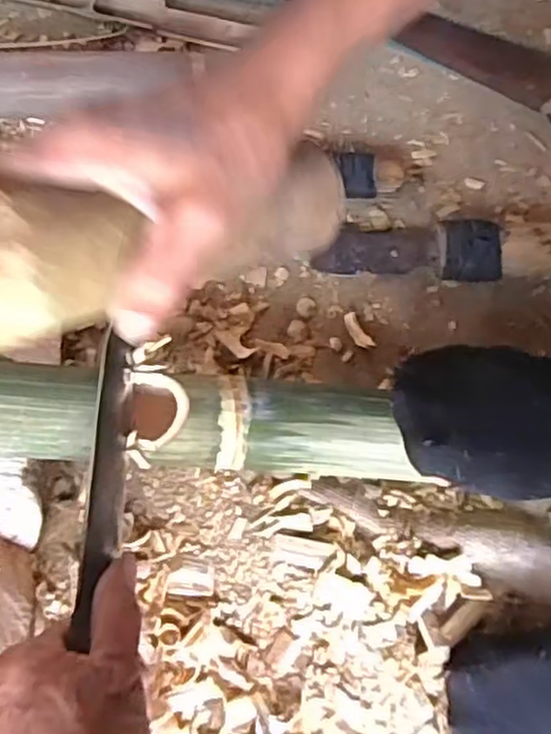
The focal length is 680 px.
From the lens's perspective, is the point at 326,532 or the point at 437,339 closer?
the point at 326,532

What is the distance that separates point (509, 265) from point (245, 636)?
335mm

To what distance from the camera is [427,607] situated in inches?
19.76

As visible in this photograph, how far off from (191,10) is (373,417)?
0.45 metres

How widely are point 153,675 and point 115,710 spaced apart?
12.5 cm

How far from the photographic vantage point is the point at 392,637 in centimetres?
49.8

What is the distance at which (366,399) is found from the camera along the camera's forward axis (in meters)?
0.48

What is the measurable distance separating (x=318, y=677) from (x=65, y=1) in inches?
24.50

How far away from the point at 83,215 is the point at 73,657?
229 mm

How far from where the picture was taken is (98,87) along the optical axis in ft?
1.79

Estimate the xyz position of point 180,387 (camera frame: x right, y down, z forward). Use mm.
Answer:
(-63, 8, 452)

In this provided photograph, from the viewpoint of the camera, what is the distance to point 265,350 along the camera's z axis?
545 millimetres

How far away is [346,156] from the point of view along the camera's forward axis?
1.921ft

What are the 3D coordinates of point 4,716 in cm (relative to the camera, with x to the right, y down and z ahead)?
(-12.8, 15.4, 35.4)

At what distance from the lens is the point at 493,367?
464 millimetres

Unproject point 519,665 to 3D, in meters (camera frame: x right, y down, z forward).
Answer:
(0.140, 0.165, 0.480)

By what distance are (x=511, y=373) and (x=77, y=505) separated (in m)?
0.30

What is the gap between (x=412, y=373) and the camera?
1.493 feet

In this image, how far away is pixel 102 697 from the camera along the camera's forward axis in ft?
1.16
